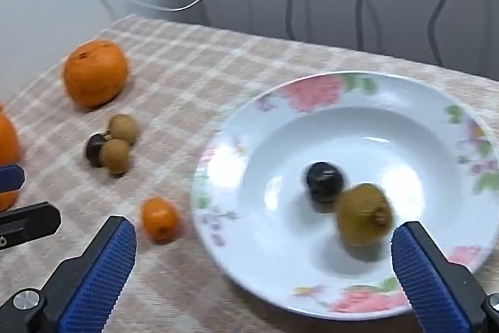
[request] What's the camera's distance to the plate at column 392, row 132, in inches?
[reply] About 9.5in
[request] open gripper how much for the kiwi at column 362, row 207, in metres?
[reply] About 0.028m
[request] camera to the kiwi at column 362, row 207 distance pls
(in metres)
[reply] About 0.178m
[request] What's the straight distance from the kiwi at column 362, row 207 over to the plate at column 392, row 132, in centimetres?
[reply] About 8.2cm
